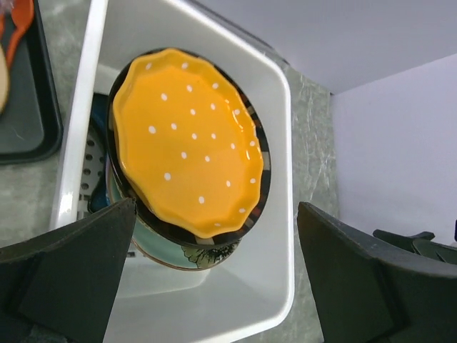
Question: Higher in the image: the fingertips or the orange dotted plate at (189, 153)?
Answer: the orange dotted plate at (189, 153)

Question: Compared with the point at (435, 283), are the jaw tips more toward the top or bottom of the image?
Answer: top

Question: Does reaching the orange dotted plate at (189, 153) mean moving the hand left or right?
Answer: left

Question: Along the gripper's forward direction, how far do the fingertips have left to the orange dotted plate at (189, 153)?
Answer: 4.6 inches

